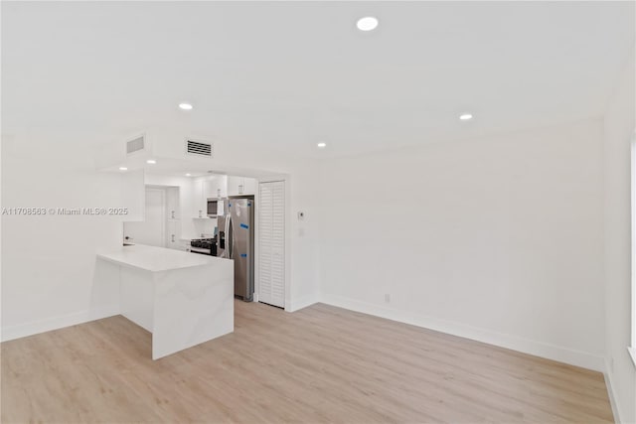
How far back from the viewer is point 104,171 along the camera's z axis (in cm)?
433

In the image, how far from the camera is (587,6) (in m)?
1.32

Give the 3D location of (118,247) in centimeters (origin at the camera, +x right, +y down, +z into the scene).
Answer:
(-296, 53, 450)

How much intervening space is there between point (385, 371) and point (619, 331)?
1.78m

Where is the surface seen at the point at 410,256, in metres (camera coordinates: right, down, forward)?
(1.25, 0.60, 4.06)

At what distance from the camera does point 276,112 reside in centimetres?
268

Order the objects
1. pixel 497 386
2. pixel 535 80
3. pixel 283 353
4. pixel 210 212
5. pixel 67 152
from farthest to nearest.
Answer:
pixel 210 212, pixel 67 152, pixel 283 353, pixel 497 386, pixel 535 80

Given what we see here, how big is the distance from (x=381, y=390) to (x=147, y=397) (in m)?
1.91

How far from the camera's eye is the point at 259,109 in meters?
2.60

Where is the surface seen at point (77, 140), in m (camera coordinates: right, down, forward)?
(-2.94, -0.87, 3.70)

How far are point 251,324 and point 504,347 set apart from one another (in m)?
3.02

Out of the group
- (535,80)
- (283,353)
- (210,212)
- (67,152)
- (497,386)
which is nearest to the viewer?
(535,80)

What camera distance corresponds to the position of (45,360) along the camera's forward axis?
120 inches

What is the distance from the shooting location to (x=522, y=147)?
323cm

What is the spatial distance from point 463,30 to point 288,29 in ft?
2.81

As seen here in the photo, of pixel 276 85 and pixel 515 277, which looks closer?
pixel 276 85

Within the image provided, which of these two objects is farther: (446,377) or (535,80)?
(446,377)

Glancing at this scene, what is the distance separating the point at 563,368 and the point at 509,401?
93 centimetres

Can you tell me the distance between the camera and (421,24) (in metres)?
1.44

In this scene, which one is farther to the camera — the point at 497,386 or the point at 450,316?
the point at 450,316

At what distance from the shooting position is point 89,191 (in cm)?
425

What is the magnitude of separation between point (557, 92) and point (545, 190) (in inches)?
46.7

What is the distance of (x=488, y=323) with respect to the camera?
346 cm
